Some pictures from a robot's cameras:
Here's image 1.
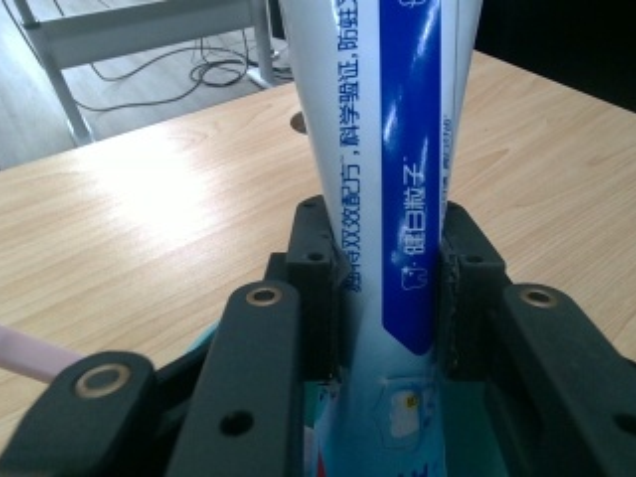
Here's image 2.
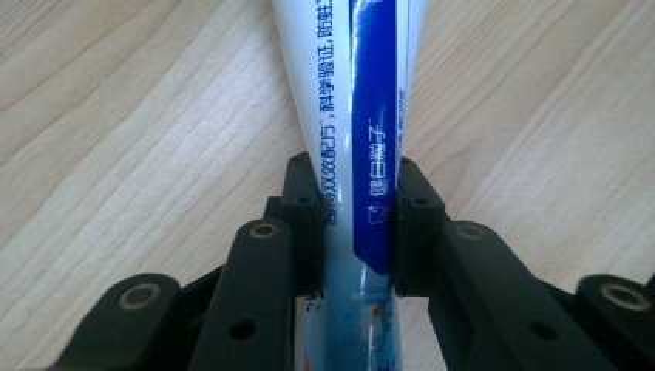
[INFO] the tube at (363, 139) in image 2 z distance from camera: 8.3cm
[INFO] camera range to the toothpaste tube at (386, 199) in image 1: 8.5cm
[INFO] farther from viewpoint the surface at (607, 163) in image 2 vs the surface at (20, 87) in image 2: The surface at (607, 163) in image 2
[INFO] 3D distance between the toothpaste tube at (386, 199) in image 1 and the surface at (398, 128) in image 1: 1.4cm
